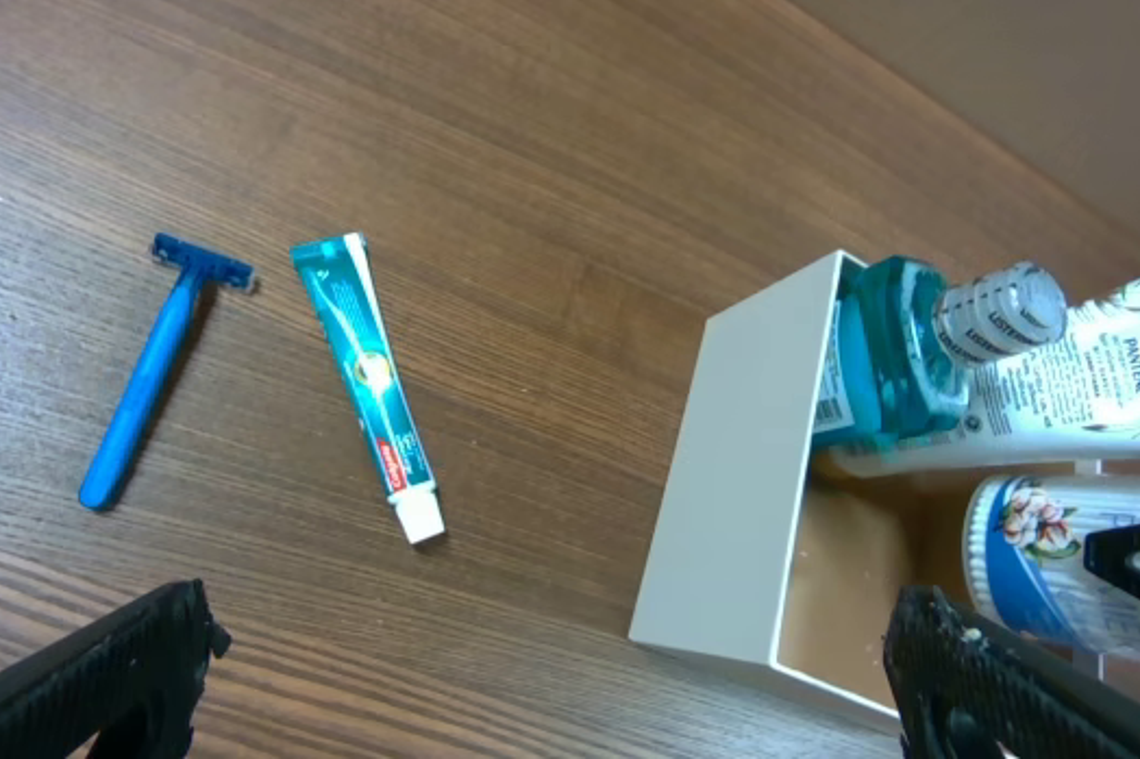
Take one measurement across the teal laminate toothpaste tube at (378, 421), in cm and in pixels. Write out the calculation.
True span ~ 14.1 cm
Opposite edges: (325, 240), (414, 542)
Apparent span = sqrt((414 - 325)**2 + (542 - 240)**2) = 315 px
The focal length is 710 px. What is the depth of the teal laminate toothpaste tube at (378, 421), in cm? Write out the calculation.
Depth = focal length * true span / apparent span = 710 * 14.1 / 315 = 31.8 cm
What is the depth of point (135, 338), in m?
0.288
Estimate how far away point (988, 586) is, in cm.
31.1
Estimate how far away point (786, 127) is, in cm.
48.2
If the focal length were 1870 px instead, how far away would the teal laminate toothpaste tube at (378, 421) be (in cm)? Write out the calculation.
Depth = focal length * true span / apparent span = 1870 * 14.1 / 315 = 83.7 cm
